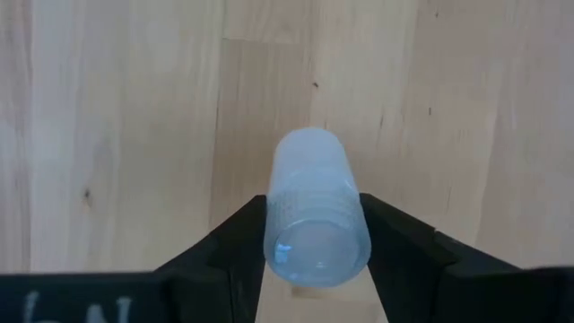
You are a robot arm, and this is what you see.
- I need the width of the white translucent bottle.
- 30 mm
